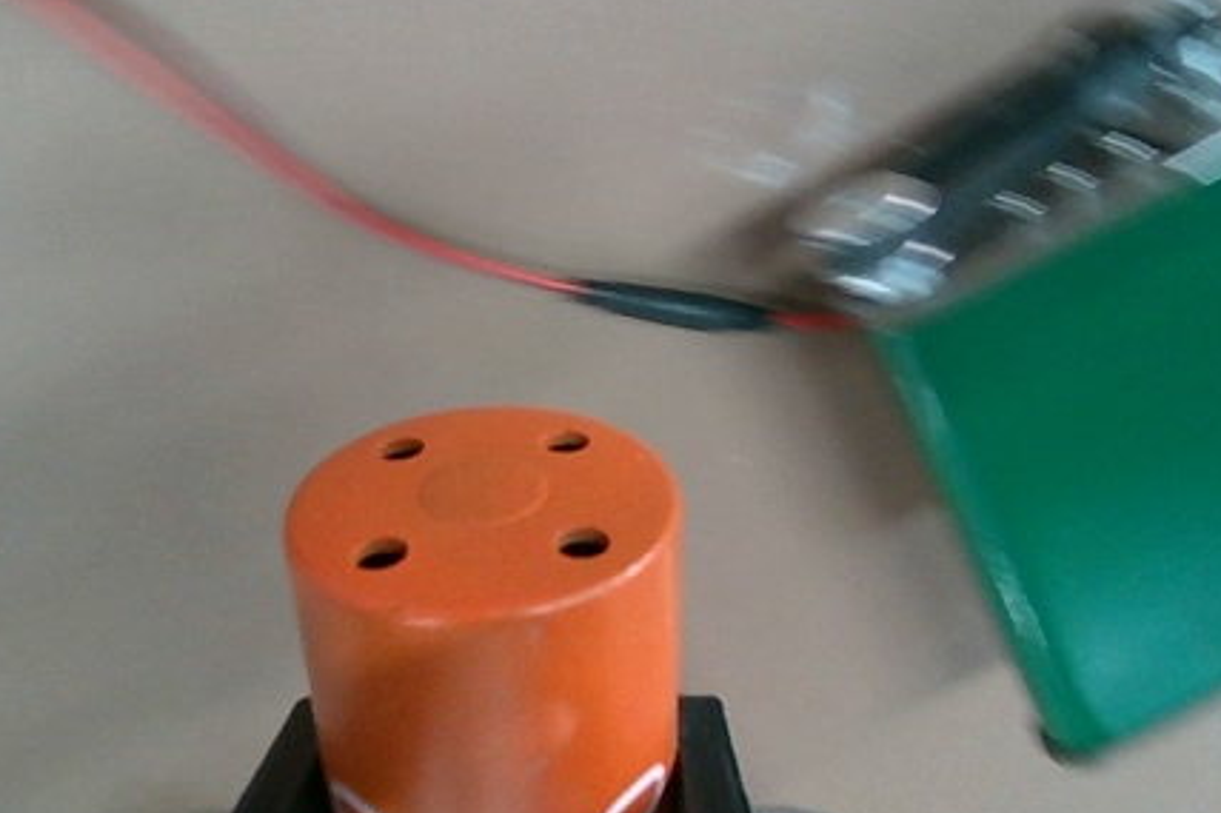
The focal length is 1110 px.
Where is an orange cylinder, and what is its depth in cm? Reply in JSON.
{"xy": [486, 554], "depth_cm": 11.5}
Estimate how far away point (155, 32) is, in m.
0.279
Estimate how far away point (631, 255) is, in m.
0.315
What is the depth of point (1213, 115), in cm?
26.5
